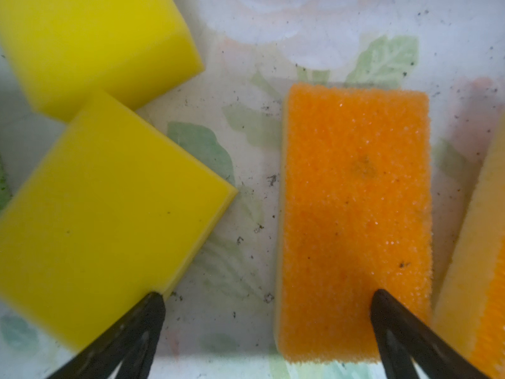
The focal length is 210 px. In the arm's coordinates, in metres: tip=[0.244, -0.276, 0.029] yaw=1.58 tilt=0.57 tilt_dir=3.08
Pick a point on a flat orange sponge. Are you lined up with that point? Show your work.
Flat orange sponge: at (356, 213)
Going straight down, the gripper lands at: (265, 290)
Offset right in the picture ≈ 0.039 m
Offset up in the picture ≈ 0.038 m
Picture right, in the arm's axes = (cos(yaw), sin(yaw)) = (cos(1.58), sin(1.58)) = (-0.009, 1.000)
Picture up, in the arm's axes = (-sin(yaw), cos(yaw)) = (-1.000, -0.009)
Move = offset right × picture right + offset up × picture up = 0.039 × (-0.009, 1.000) + 0.038 × (-1.000, -0.009) = (-0.038, 0.039) m
New position = tip + move = (0.244, -0.276) + (-0.038, 0.039) = (0.206, -0.237) m
Distance to move = √((-0.038)² + 0.039²) = 0.054 m
Lined up (within 0.02 m)? 0.054 ≥ 0.02, so no
